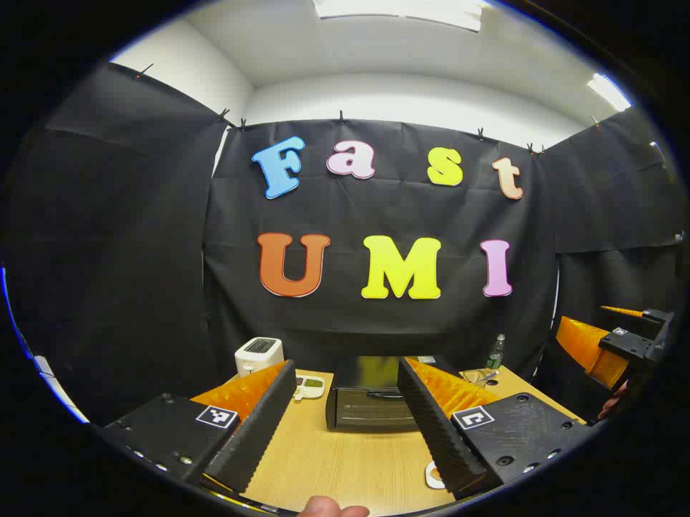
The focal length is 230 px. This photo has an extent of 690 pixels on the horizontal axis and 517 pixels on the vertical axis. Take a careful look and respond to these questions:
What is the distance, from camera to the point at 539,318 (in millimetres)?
726

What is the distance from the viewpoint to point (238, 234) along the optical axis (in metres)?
0.857

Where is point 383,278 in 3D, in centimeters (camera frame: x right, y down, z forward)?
(14.3, 8.3, 84.3)

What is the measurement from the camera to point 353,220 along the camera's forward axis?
86.6 centimetres

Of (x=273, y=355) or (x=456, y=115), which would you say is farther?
(x=456, y=115)

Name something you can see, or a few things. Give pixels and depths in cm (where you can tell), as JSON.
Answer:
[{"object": "white toaster", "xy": [259, 353], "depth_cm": 56.2}, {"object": "bottle", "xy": [495, 352], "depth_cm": 58.8}, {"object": "wooden table", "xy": [341, 459]}, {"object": "black electric oven", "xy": [366, 405], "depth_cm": 37.1}]

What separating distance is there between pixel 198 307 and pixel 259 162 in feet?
2.435

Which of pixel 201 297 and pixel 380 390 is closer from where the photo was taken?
pixel 380 390

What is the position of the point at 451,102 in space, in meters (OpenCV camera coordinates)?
(0.600, -1.042, 0.927)

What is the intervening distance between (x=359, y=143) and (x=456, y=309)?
89.6 centimetres

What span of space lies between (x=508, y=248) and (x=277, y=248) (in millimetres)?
966

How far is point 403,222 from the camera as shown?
2.835 feet

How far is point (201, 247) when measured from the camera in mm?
810

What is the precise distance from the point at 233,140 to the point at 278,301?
0.901m

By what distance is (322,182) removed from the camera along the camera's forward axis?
87.7 centimetres

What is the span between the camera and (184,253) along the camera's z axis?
72.5cm

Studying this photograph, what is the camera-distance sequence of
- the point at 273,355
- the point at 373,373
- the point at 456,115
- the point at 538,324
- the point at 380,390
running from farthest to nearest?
the point at 456,115, the point at 538,324, the point at 273,355, the point at 373,373, the point at 380,390

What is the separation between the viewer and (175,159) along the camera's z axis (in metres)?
0.631
